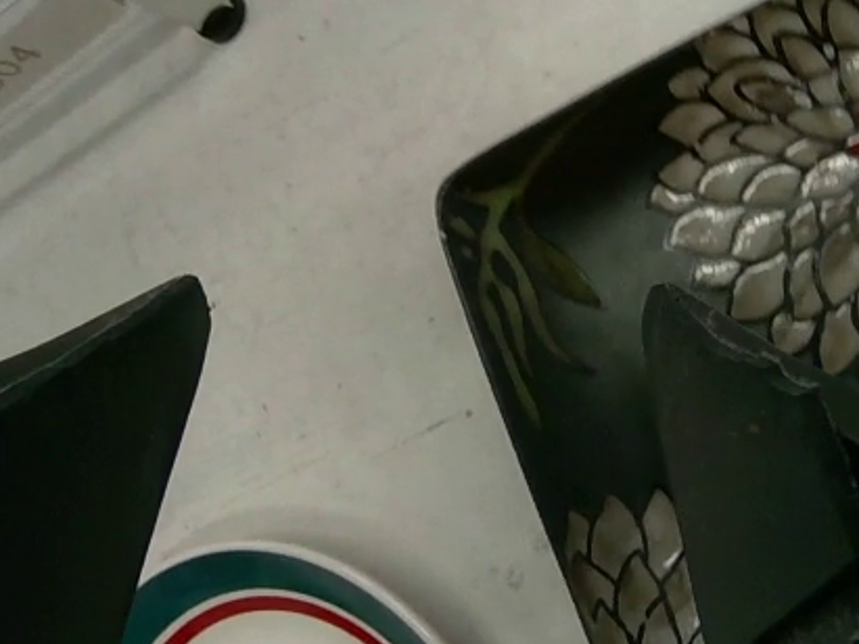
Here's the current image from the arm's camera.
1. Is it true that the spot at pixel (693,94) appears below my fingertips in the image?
No.
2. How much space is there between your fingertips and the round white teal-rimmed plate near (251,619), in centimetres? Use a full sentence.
The separation between the fingertips and the round white teal-rimmed plate measures 21.2 cm.
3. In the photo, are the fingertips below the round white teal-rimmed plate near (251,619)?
No.
